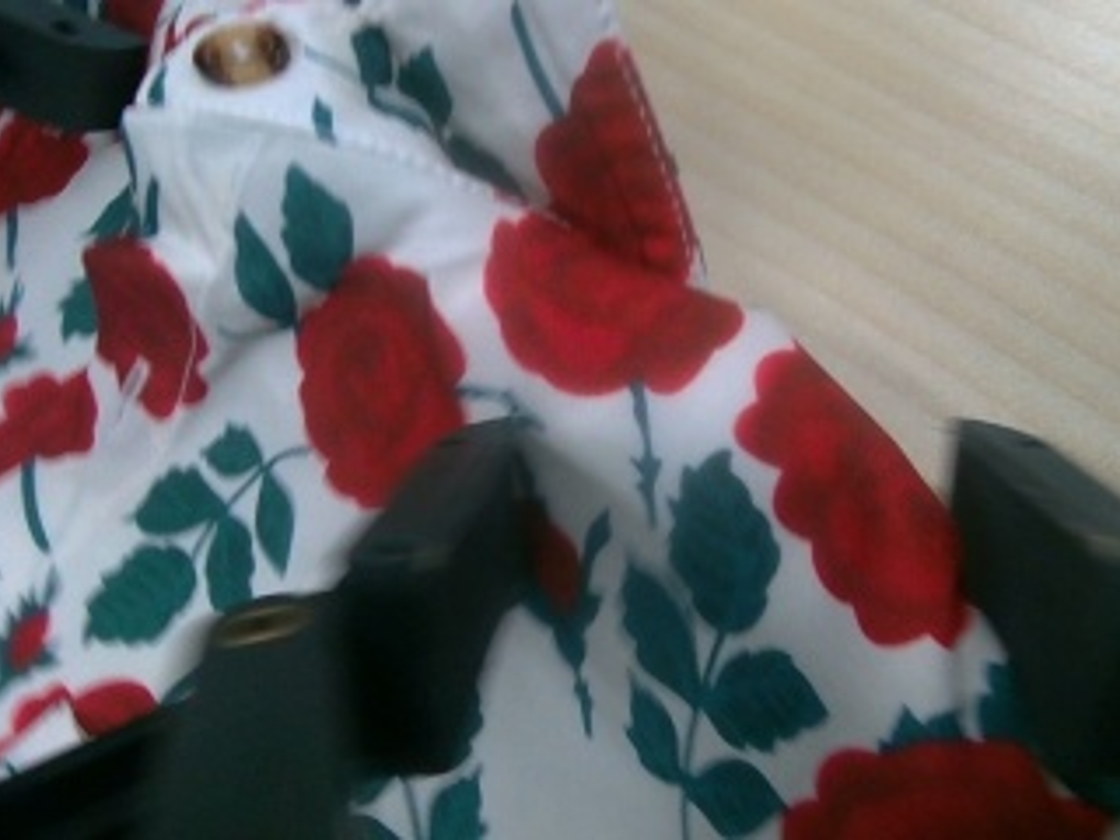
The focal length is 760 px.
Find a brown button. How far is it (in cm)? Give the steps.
Position in the image: (243, 54)
Opposite edges: (194, 54), (288, 54)
Apparent span = 288 - 194 = 94 px
Real span ≈ 1.1 cm
Depth = focal length × real span / apparent span = 760 × 1.1 / 94 = 8.9 cm
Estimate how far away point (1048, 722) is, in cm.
7.4
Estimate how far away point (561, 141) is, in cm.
10.3
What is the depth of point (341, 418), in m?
0.105
